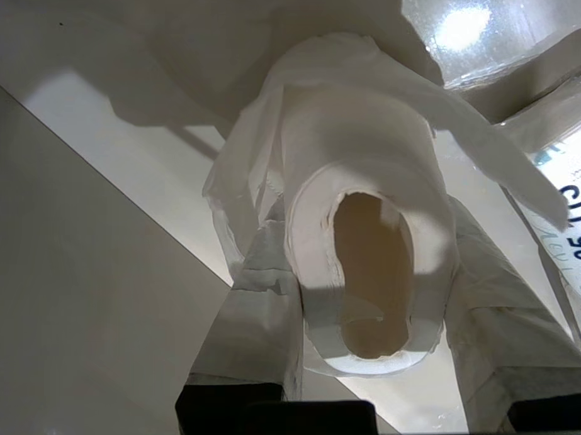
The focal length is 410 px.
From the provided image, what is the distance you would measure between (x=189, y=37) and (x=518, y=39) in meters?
0.127

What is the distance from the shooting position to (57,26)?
168 millimetres

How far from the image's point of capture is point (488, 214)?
7.72 inches

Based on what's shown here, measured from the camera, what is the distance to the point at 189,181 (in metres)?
0.206

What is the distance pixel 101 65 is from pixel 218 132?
5.3 cm

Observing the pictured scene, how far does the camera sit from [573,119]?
13.0 centimetres

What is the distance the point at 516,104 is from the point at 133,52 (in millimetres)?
158

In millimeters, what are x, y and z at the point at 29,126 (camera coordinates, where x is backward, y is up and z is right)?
(-191, 41, -115)

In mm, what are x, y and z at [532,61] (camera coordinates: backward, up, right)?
(-151, 61, 94)

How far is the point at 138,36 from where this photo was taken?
0.167m

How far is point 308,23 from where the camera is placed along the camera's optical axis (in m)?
0.155

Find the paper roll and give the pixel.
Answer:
(357, 182)

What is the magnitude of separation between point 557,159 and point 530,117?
1.8 cm

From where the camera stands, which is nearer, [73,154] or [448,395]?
[73,154]

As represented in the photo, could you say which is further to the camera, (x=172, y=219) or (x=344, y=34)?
(x=172, y=219)

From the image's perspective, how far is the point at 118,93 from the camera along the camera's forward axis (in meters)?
0.183

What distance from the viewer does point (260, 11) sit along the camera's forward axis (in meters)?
0.155
